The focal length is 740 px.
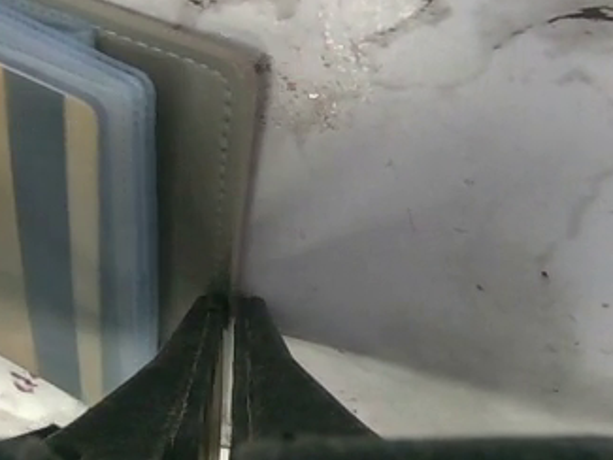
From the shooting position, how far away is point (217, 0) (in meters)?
0.113

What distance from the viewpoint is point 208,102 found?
0.401ft

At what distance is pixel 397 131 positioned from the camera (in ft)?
0.374

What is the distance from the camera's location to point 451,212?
0.118 meters

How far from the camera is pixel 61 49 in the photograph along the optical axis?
120 millimetres

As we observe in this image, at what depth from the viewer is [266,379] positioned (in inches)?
3.87

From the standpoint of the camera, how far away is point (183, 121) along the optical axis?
126mm

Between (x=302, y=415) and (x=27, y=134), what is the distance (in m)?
0.072

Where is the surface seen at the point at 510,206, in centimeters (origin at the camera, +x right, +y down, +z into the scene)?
(3.1, -0.4, 11.4)

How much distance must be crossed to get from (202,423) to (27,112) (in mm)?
66

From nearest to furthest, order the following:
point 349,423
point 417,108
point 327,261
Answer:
point 349,423
point 417,108
point 327,261

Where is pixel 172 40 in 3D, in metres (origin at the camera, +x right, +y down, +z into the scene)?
(-0.022, -0.031, 0.120)

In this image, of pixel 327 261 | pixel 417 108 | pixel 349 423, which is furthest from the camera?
pixel 327 261

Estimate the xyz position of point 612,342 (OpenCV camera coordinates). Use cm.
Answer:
(4.9, 1.8, 12.0)

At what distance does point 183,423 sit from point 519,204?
2.36 inches

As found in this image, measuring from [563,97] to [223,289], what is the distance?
0.075 m

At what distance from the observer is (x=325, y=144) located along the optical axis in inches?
4.75

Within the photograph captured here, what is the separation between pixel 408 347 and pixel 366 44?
0.059 m

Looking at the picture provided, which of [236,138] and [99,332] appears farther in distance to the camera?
[99,332]

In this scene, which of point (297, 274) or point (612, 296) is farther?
point (297, 274)

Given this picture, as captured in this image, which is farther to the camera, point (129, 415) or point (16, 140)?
point (16, 140)

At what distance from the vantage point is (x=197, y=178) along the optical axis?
0.434ft
